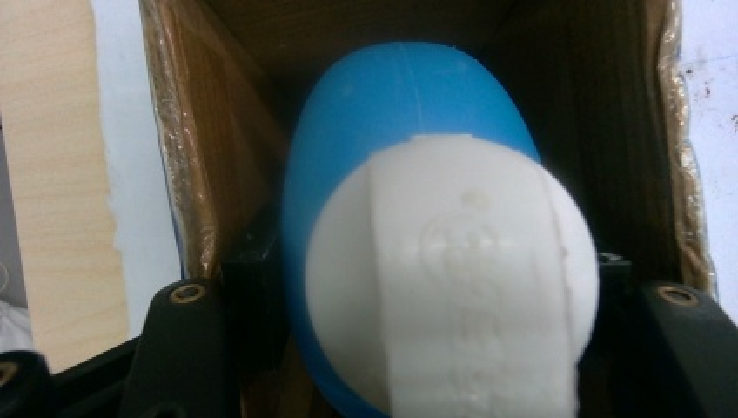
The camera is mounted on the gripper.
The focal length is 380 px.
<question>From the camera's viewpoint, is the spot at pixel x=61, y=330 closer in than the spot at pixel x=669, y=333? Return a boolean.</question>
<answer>false</answer>
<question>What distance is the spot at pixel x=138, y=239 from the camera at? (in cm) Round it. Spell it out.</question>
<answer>twenty-four centimetres</answer>
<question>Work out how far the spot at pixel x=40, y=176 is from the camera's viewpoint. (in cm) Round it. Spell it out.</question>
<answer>twenty-four centimetres</answer>
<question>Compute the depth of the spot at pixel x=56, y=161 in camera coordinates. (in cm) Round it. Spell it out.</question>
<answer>twenty-four centimetres</answer>
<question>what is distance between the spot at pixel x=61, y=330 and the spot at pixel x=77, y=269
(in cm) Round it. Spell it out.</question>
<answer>four centimetres</answer>
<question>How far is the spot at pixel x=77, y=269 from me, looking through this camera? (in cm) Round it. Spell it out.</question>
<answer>twenty-four centimetres</answer>
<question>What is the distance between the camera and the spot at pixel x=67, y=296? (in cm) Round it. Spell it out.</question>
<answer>twenty-four centimetres</answer>
